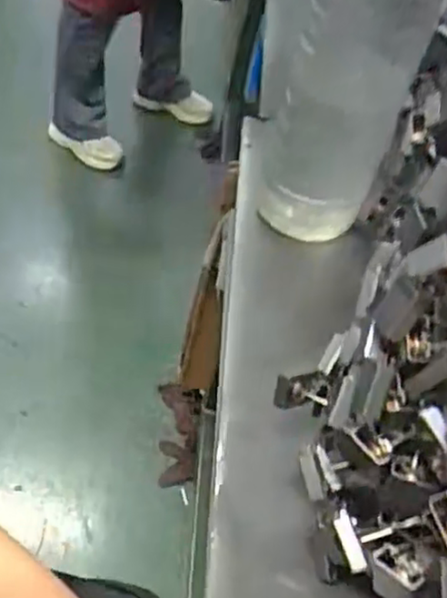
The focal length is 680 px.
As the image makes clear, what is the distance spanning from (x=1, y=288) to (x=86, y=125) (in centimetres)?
59.3

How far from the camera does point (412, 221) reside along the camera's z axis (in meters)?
0.589

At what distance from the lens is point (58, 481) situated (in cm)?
134.5

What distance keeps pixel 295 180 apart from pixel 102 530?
875 millimetres

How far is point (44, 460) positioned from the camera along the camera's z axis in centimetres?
136.4

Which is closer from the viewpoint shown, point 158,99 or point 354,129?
point 354,129

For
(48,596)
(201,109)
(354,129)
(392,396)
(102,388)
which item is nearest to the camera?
(48,596)

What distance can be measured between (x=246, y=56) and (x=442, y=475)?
159.1cm

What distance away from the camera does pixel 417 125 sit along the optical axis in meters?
0.597

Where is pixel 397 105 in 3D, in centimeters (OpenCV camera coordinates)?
(13.6, -15.1, 61.9)

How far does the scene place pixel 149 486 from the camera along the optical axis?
132.8 cm

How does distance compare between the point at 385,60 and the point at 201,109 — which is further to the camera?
the point at 201,109

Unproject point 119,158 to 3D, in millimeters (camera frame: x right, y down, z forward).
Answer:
(-277, -352, 1836)

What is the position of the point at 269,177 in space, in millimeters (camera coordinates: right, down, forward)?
(38, -108, 680)

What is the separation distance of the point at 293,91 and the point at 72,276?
3.462ft

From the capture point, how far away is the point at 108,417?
1.421 meters

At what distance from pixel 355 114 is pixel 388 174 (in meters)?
0.060

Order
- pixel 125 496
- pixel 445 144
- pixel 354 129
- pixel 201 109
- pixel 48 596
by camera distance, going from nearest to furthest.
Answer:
1. pixel 48 596
2. pixel 445 144
3. pixel 354 129
4. pixel 125 496
5. pixel 201 109

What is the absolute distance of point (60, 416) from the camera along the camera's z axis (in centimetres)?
141.4

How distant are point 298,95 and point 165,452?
2.890ft

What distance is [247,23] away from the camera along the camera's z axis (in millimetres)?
1716

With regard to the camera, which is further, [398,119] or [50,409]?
[50,409]

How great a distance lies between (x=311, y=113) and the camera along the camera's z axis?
0.638m
